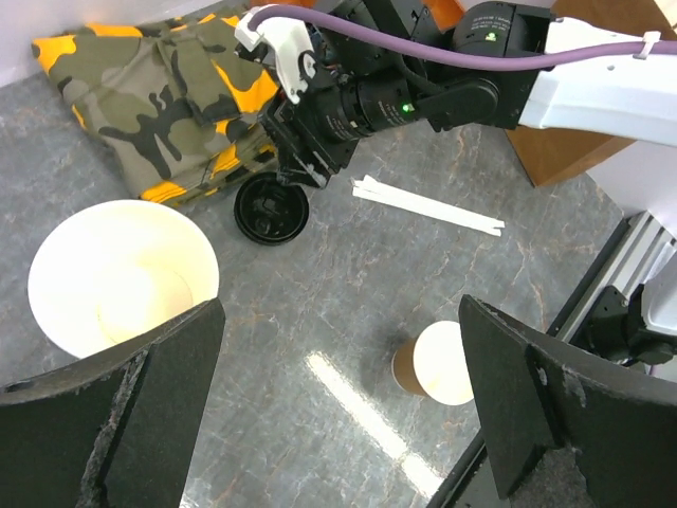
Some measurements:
[request] What depth does the camera see the point at (x=65, y=361) at (mm)? Roughly is fine.
[reply] 418 mm
[request] I want to know how far the point at (x=547, y=44) is from the camera. [mm] Roughly is fine.
[reply] 275 mm
[request] distance camera the point at (x=457, y=116)
[mm] Roughly is fine.
[reply] 300 mm
[request] Distance of the point at (x=106, y=409) from the lens (mm)? Roughly is fine.
[reply] 76 mm
